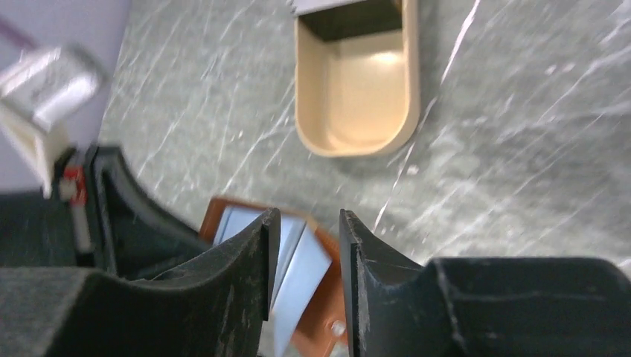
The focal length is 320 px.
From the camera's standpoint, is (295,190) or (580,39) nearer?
(580,39)

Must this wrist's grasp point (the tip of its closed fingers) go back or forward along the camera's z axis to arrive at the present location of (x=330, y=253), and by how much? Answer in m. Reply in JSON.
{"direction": "forward", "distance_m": 0.107}

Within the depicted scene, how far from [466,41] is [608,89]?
0.102m

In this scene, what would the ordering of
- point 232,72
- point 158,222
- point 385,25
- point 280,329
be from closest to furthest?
point 158,222, point 280,329, point 385,25, point 232,72

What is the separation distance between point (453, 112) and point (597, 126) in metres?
0.094

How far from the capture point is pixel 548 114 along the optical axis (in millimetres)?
231

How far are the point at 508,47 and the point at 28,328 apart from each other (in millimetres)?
295

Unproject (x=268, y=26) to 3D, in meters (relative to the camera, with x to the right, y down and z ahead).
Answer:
(-0.060, -0.170, 0.364)

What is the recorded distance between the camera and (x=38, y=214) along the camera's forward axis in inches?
6.57

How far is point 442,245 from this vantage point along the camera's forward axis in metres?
0.265

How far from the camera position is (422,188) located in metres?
0.274

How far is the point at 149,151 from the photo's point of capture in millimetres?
471

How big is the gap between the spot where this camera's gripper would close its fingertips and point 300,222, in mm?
122

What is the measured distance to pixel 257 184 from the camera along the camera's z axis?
36.5 centimetres

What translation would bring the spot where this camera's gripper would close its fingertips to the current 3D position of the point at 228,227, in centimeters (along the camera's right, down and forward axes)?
(-6.4, 1.9, 9.1)

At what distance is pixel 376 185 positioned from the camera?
29.5cm

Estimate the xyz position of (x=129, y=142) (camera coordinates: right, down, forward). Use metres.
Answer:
(-0.298, -0.054, 0.498)

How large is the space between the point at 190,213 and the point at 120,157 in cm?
23.9

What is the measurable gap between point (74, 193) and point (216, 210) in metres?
0.092

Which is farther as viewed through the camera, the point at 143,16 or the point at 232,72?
the point at 143,16

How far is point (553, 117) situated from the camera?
0.229 metres

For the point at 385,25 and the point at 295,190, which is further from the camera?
the point at 295,190

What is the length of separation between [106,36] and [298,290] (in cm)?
52.2

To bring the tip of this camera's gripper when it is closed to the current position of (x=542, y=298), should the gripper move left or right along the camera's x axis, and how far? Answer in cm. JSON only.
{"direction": "right", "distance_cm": 2.7}

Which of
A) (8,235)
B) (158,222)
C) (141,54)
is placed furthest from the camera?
(141,54)

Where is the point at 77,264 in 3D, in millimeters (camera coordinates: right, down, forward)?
(-137, 49, 179)

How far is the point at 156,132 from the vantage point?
1.520 feet
